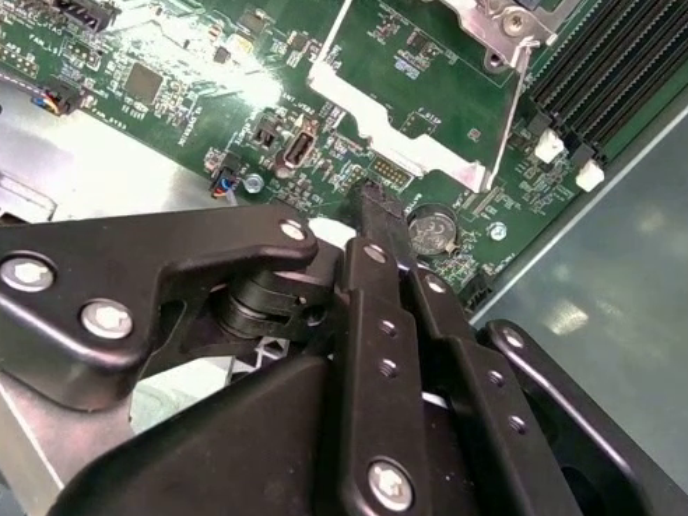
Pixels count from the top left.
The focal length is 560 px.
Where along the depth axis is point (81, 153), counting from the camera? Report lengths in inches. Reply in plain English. Point (81, 153) lies at roughly 8.7 inches from the camera.
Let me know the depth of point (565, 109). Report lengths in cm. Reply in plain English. From the lens, point (565, 109) is about 19.8 centimetres away.
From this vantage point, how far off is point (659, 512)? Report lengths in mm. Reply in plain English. The distance between the lens and point (659, 512) is 91 millimetres.
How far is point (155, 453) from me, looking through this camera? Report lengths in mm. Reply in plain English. The estimated depth of point (155, 453) from the camera is 62 millimetres.
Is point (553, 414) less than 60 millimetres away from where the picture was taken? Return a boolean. False
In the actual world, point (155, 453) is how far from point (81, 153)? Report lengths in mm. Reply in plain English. The Euclidean distance from point (155, 453) to point (81, 153) measures 192 millimetres.
